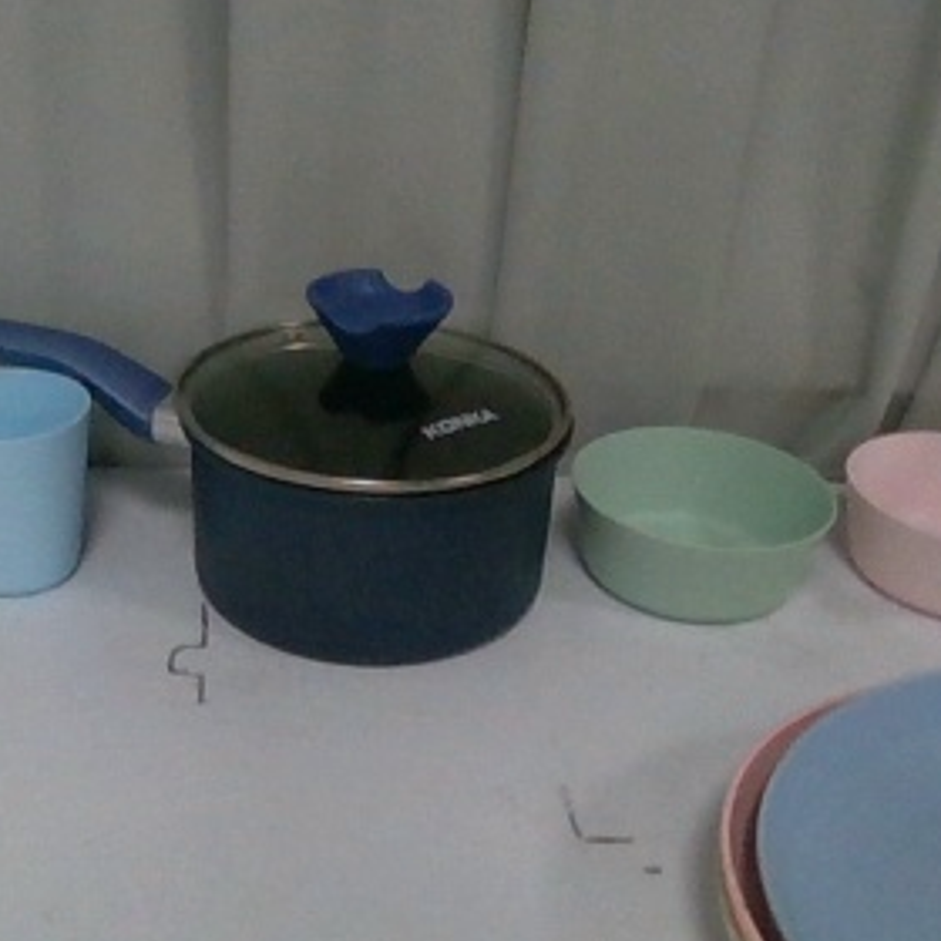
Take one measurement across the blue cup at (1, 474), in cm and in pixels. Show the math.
Actual size ~ 10.0 cm
Endpoints: (1, 371), (1, 593)
Size in the image = 593 - 371 = 222 px
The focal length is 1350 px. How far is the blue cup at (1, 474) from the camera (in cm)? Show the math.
Depth = focal length * actual size / size in the image = 1350 * 10.0 / 222 = 60.8 cm
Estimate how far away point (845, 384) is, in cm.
66.8
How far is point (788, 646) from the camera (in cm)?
58.4
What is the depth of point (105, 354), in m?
0.614
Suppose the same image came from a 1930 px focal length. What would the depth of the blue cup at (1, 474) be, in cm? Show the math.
Depth = focal length * actual size / size in the image = 1930 * 10.0 / 222 = 86.9 cm
